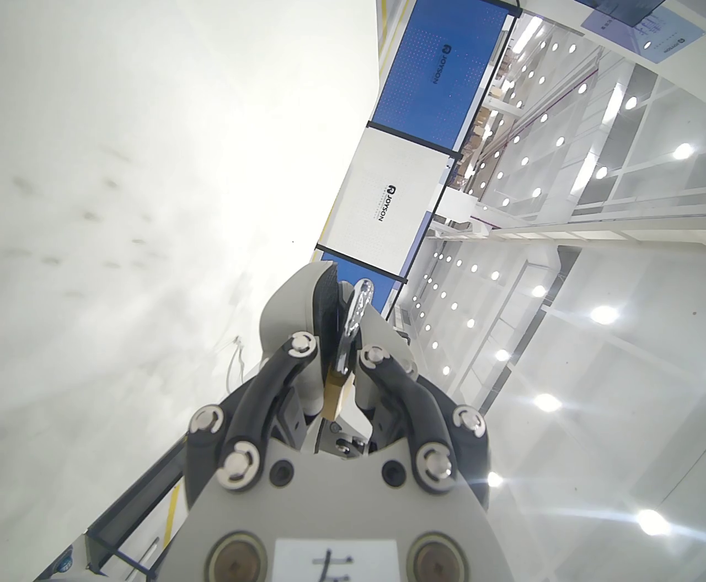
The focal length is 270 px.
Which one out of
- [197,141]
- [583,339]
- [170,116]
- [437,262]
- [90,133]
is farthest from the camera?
[437,262]

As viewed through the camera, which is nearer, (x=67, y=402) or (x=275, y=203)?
(x=67, y=402)

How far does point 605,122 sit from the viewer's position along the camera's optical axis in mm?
6922

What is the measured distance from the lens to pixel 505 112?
37.275 feet

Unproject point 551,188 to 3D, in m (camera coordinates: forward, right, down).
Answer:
(8.425, 6.941, -3.422)

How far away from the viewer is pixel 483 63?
234.9 centimetres

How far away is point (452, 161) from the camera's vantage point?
8.552ft

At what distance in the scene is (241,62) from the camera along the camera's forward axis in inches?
6.09

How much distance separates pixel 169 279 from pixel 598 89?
40.579ft

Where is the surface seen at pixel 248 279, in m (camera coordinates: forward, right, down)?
(0.315, -0.113, -0.014)

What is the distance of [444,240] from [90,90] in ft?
47.508

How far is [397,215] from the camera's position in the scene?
287.2cm

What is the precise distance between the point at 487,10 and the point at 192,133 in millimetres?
3588

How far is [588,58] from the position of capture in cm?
771.9

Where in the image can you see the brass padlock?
(336, 393)

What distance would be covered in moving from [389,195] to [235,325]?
278.7cm

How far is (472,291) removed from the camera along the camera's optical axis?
11.779 m

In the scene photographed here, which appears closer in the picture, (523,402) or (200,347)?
(200,347)
